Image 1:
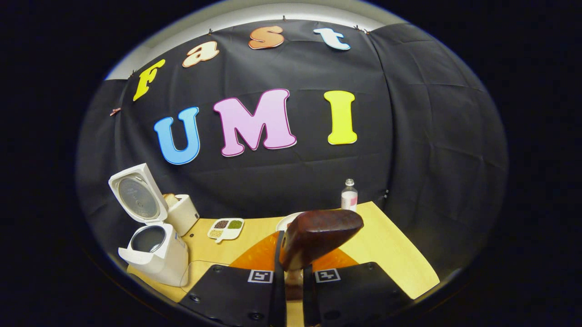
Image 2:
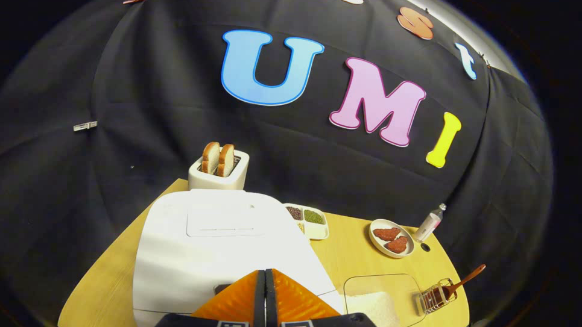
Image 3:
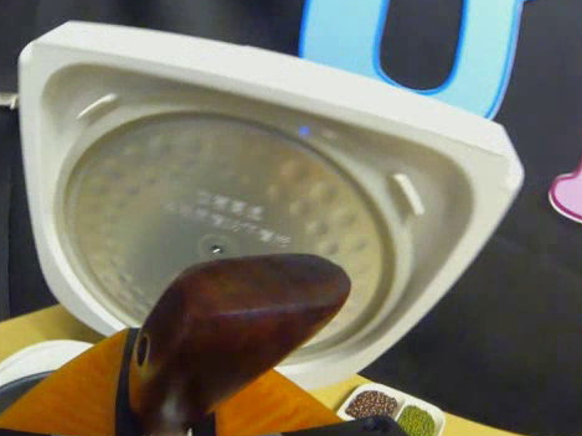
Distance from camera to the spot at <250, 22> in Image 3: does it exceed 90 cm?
Nope.
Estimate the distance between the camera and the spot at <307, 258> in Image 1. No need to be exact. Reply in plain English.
Maybe 6 cm.
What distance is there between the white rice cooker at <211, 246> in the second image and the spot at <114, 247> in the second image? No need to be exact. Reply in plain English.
I get 31 cm.
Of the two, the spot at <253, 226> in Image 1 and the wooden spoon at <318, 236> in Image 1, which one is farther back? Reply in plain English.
The spot at <253, 226> in Image 1 is the farther one.
